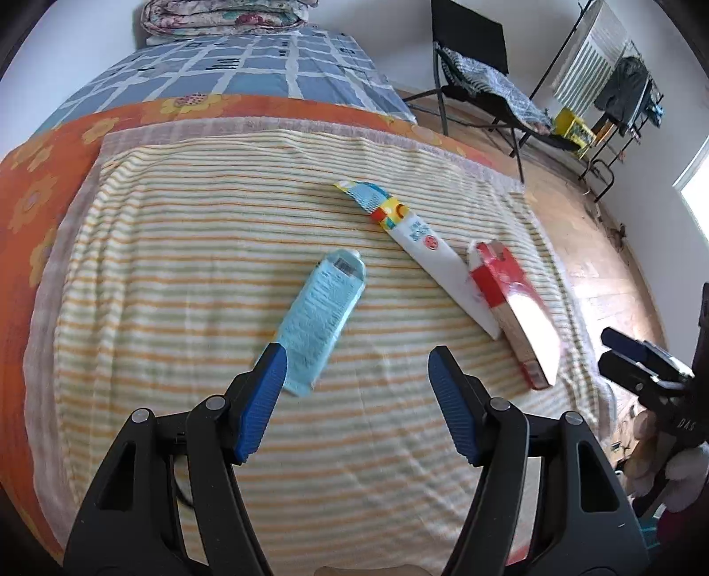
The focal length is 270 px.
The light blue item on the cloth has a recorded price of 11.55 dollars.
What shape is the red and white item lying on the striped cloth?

A long rectangular box

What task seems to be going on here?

Grippers seem to be picking up or moving small packaged items laid out on a cloth.

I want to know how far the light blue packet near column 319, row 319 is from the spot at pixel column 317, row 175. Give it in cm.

Around 14.7cm

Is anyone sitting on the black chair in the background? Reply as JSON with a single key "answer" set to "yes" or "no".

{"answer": "no"}

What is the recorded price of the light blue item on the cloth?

11.55 dollars

